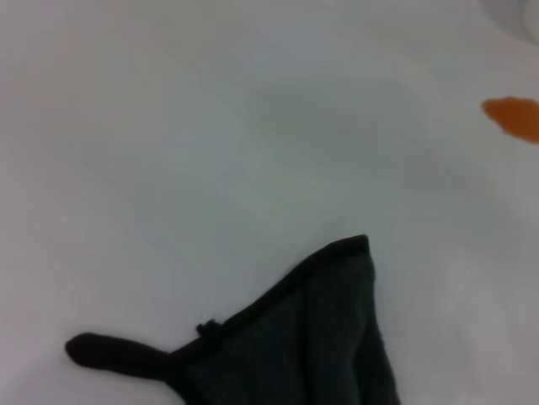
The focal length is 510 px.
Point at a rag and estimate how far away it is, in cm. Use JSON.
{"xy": [312, 338], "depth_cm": 23.8}
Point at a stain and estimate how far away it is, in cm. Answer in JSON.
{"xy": [515, 116], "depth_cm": 31.7}
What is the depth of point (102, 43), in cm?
31.9
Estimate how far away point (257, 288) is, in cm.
25.3
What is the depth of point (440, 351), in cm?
24.5
